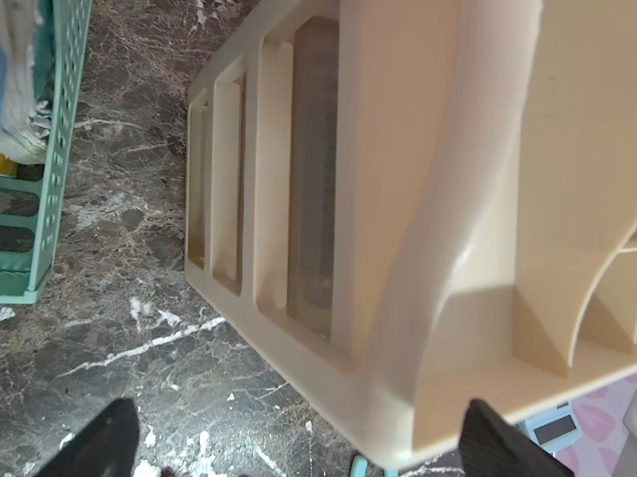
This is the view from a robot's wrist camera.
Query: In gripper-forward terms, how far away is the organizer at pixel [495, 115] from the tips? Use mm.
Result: It's 10 millimeters.
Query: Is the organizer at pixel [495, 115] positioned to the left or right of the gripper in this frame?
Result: Right.
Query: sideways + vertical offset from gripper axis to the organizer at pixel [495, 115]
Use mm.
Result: Go 38 millimeters right and 70 millimeters up.
